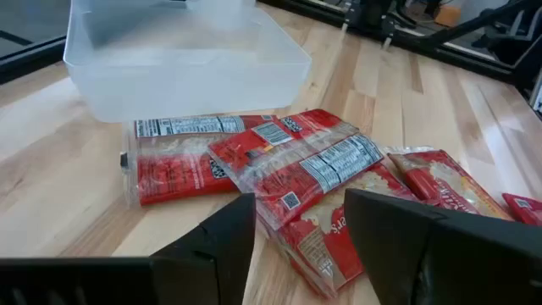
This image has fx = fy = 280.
Should the hand be moved left or right to match up with the red popcorn bag at <526, 207>? Tell me briefly.
right
How far must the jaws travel forward to reach the level of the red popcorn bag at <526, 207>? Tell me briefly.
Approx. 191mm.
